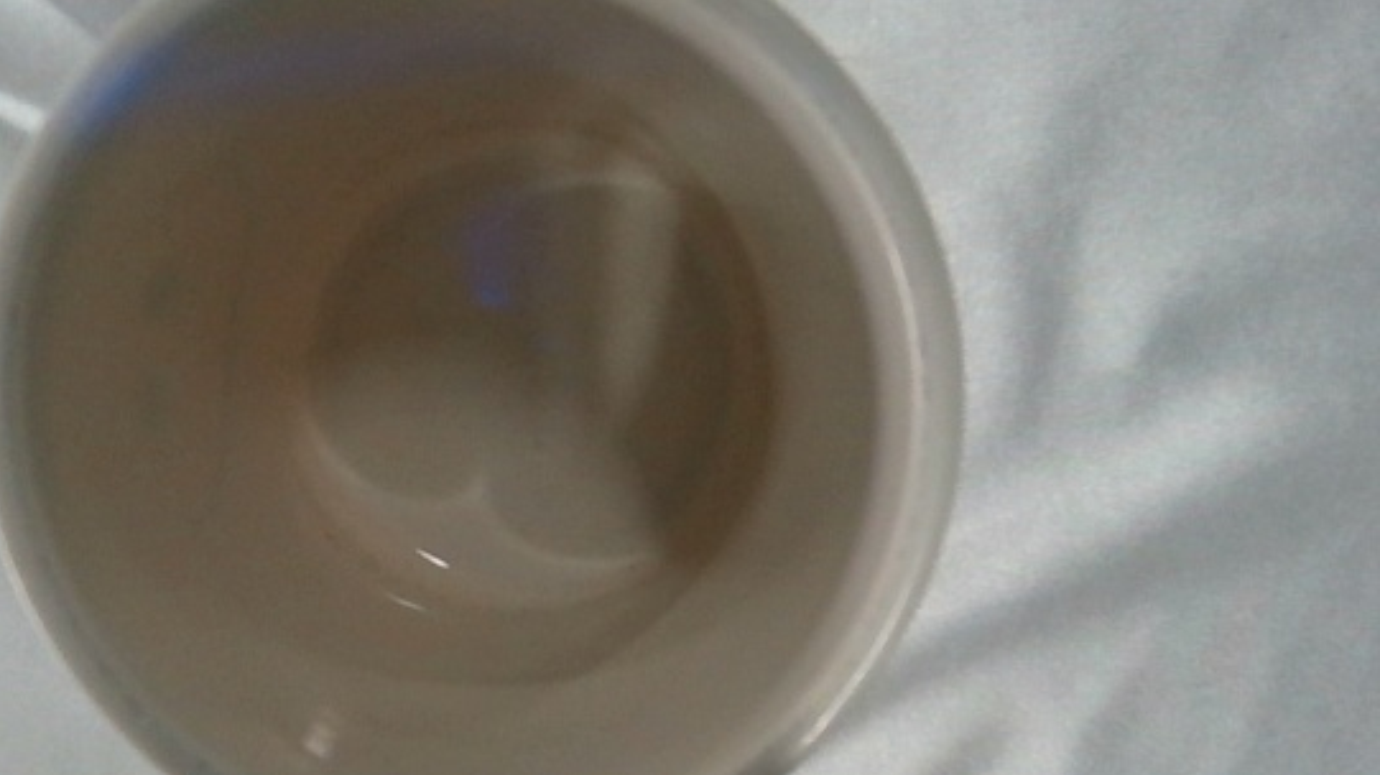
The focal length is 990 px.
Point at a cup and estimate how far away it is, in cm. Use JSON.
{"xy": [470, 353], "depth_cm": 16.7}
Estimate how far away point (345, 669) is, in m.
0.13
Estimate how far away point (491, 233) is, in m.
0.16
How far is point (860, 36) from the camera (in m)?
0.18
